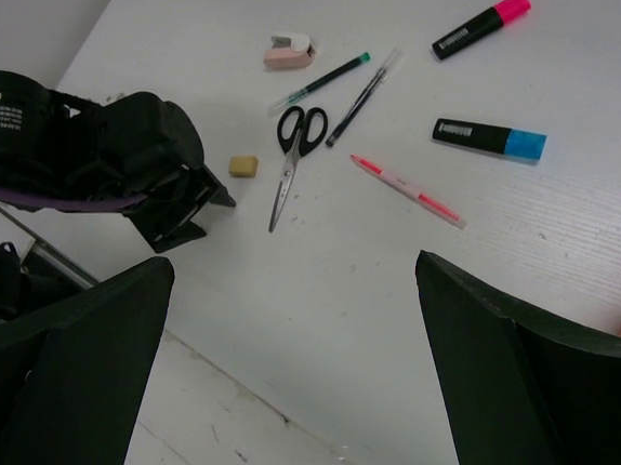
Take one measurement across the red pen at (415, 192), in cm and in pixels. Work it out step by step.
Actual span ≈ 14.1 cm
Endpoints: (352, 154), (466, 224)
Span in the image = √((466 - 352)² + (224 - 154)²) = 134 px
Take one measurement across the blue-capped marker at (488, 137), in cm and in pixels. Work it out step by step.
Actual span ≈ 10.3 cm
Endpoints: (434, 127), (542, 148)
Span in the image = √((542 - 434)² + (148 - 127)²) = 110 px
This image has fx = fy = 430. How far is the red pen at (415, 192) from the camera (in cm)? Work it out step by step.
Distance from the camera = focal length · actual span / span in the image = 430 · 14.1 / 134 = 45.2 cm
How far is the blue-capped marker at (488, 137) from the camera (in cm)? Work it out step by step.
Distance from the camera = focal length · actual span / span in the image = 430 · 10.3 / 110 = 40.3 cm
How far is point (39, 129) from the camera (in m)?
0.28
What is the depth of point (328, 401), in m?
0.41
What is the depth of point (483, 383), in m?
0.09
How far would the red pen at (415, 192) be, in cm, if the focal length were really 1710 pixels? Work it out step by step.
Distance from the camera = focal length · actual span / span in the image = 1710 · 14.1 / 134 = 179.9 cm
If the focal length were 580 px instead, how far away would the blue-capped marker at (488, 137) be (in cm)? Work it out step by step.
Distance from the camera = focal length · actual span / span in the image = 580 · 10.3 / 110 = 54.3 cm
